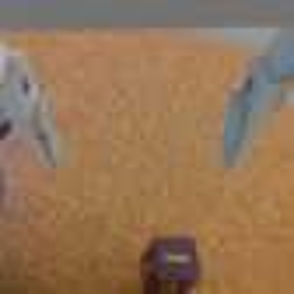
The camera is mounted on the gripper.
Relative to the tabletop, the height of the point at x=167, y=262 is 0.036 meters.
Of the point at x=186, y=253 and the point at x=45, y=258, the point at x=45, y=258 is lower.
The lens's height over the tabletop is 0.289 meters.
